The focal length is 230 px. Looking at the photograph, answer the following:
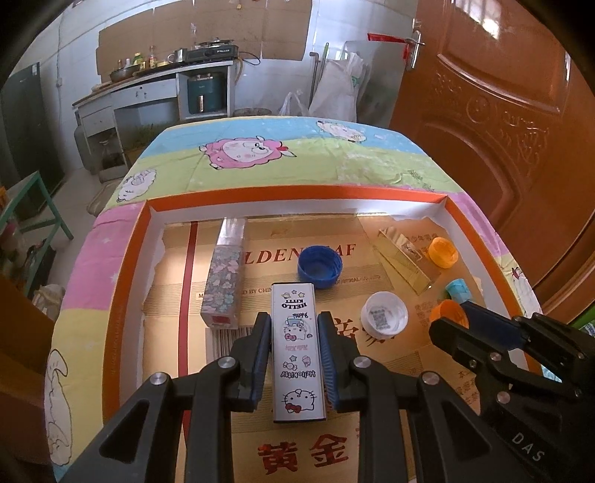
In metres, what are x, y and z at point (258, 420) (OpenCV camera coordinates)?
(-0.020, 0.087, 0.100)

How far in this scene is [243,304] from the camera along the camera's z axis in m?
0.143

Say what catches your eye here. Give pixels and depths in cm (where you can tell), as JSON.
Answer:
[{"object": "lighter orange cap", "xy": [443, 252], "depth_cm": 17.8}, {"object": "white cap", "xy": [383, 315], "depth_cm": 13.5}, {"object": "green stool", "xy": [51, 200]}, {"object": "kitchen counter", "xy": [156, 82]}, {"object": "floral box", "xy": [225, 282], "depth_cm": 12.9}, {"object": "brown door", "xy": [502, 111]}]

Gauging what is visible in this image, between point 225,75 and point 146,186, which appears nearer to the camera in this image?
point 146,186

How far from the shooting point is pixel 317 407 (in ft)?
0.300

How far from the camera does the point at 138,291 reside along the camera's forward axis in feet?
0.423

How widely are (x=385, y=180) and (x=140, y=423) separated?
12.63 inches

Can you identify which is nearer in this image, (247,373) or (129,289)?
(247,373)

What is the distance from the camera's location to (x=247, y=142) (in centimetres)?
30.1

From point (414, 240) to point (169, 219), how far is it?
0.225m

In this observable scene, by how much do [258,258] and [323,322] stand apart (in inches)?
3.05

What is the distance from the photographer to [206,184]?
8.93 inches

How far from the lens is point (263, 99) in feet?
4.814

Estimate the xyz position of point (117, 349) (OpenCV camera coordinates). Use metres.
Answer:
(-0.100, 0.051, 0.092)

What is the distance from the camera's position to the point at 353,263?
0.563 ft

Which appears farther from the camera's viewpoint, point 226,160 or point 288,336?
point 226,160

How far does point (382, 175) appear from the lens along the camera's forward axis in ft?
0.904

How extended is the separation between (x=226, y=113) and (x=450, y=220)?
1508 mm
